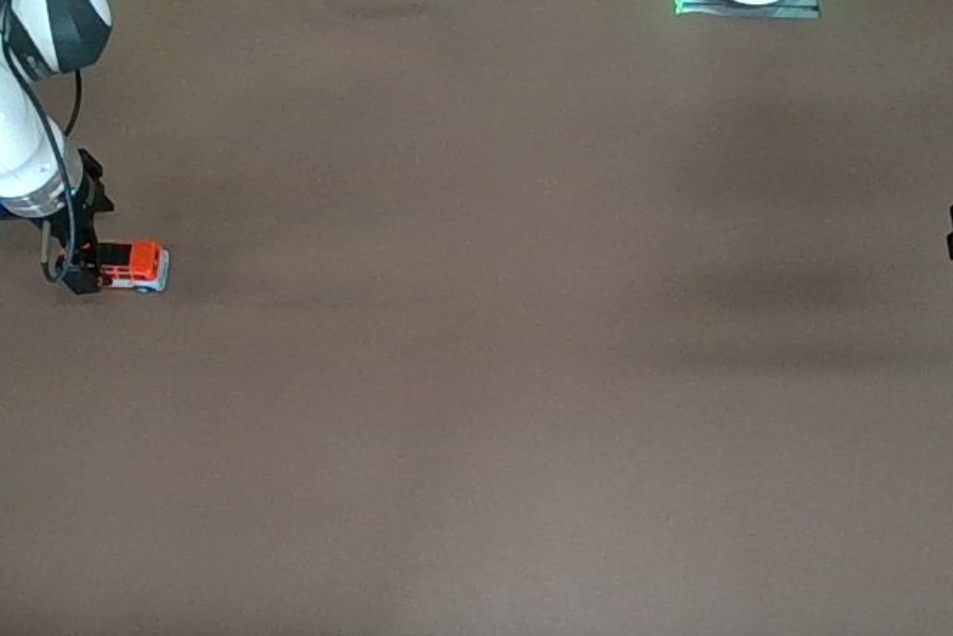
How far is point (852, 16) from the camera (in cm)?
123.7
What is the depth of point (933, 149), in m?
1.184
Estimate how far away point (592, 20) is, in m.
1.236
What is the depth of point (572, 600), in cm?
100.3
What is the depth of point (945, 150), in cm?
118.4
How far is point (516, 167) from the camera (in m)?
1.168
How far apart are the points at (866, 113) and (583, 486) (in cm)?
61.9
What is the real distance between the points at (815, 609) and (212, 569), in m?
0.651
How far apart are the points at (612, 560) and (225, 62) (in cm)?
77.8
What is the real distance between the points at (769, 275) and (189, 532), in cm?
74.7
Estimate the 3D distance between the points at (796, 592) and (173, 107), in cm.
93.0
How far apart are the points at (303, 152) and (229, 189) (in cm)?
10.6
